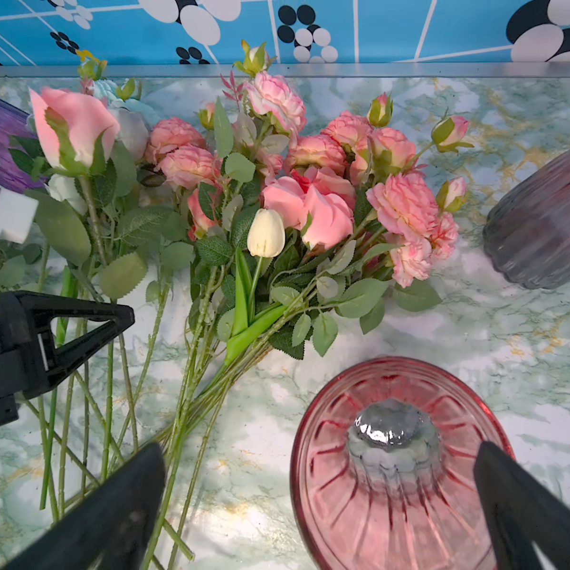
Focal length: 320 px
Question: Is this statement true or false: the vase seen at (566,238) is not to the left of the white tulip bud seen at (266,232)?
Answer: True.

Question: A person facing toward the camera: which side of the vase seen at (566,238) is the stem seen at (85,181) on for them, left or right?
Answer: Right.

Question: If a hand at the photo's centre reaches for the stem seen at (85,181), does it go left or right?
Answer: Left.

